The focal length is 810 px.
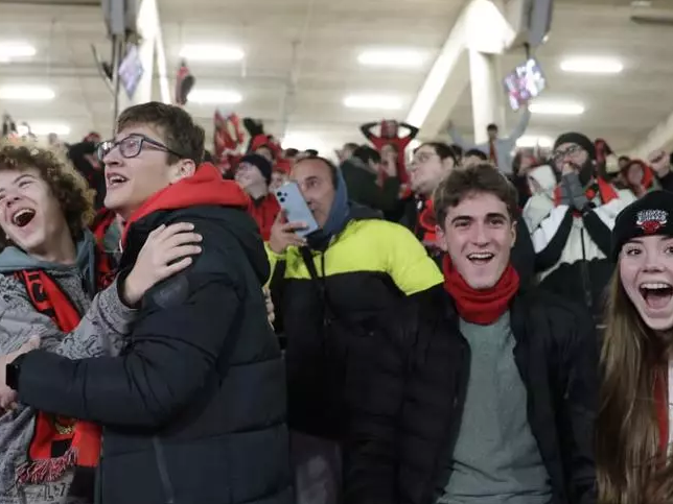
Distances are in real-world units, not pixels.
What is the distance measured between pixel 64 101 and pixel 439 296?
55.2 feet

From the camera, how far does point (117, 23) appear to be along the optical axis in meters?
10.1

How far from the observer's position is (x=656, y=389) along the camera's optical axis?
2215 millimetres

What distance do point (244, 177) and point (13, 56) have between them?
38.8 ft

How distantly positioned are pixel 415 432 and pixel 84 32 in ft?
42.6

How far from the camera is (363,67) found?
15.7 m

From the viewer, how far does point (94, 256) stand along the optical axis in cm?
243

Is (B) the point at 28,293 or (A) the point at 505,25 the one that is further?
(A) the point at 505,25

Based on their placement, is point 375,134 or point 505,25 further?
point 505,25

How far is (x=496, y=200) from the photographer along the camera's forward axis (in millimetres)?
2555

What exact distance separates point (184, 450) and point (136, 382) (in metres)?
0.19

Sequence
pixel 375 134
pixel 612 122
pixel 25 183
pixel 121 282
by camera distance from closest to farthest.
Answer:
pixel 121 282 < pixel 25 183 < pixel 375 134 < pixel 612 122

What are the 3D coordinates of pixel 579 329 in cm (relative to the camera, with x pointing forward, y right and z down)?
(248, 70, 23)

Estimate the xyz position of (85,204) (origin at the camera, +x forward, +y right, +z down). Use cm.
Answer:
(245, -78, -15)

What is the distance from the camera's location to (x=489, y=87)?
501 inches

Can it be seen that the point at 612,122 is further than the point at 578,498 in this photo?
Yes

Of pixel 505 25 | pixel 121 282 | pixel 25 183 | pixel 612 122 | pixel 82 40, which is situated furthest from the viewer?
pixel 612 122

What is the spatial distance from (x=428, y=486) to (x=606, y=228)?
3.01 metres

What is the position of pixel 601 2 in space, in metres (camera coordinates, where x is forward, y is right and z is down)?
(11.72, 3.60, -3.44)

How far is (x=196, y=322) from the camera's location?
1678mm

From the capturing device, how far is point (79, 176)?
8.27 feet

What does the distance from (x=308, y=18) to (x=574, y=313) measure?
38.1 ft

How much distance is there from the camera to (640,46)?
15.0 m
